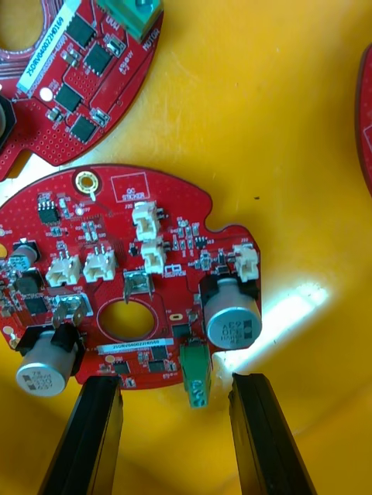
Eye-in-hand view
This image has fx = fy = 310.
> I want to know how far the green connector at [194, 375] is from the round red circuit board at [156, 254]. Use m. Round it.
0.05
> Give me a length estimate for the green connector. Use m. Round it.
0.02
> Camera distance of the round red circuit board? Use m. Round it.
0.08
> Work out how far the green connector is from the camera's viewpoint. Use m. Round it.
0.10
